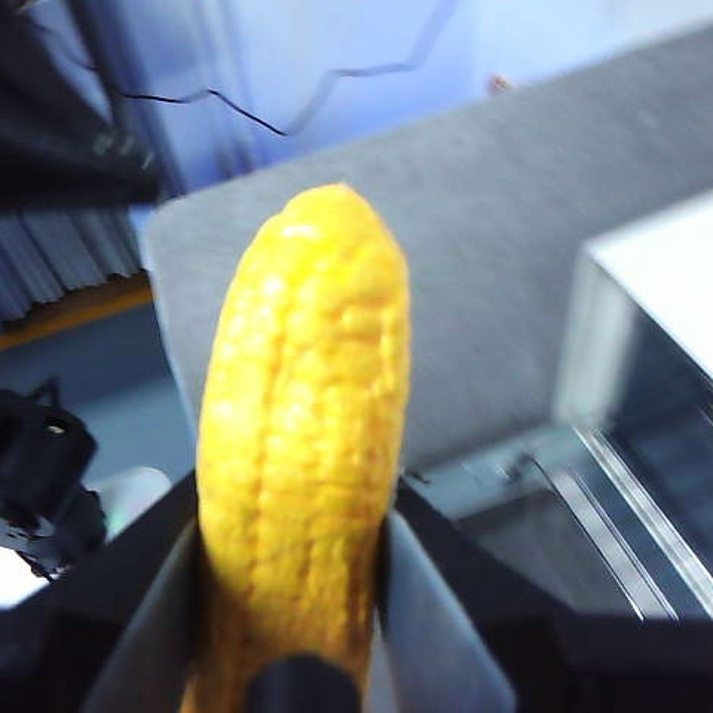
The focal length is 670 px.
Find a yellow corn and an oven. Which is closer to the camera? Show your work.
Yellow corn: at (303, 415), depth ≈ 9.6 cm
Oven: at (666, 297), depth ≈ 32.7 cm
Depths: 9.6 < 32.7
Answer: yellow corn
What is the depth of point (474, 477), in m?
0.502
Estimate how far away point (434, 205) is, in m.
0.699
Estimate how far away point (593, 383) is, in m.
0.429
